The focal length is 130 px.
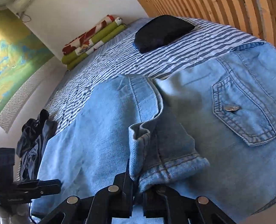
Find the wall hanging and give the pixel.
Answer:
(1, 59)

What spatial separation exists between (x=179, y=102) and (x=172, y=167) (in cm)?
10.5

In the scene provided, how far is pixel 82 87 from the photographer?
55.0 cm

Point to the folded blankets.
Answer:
(93, 42)

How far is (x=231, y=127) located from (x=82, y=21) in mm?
2033

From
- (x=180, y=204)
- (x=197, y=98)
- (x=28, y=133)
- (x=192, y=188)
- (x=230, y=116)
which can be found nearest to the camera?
(x=180, y=204)

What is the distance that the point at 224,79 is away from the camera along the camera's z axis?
5.96 inches

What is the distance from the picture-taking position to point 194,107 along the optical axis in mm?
156

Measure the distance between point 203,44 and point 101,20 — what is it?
157.1 cm

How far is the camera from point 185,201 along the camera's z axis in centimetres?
6.1

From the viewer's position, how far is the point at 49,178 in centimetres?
23.6

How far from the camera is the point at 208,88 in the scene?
162 mm

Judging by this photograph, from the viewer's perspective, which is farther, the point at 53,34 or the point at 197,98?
the point at 53,34

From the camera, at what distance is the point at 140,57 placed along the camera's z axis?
1.300 ft

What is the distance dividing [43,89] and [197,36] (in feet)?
4.886

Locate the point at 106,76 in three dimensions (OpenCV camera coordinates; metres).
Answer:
(-0.113, -0.127, 0.453)

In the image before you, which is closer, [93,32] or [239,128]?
[239,128]

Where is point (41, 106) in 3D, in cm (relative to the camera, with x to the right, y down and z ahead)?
(-96.9, -9.1, 107.6)

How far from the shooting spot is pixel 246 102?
11.2 cm
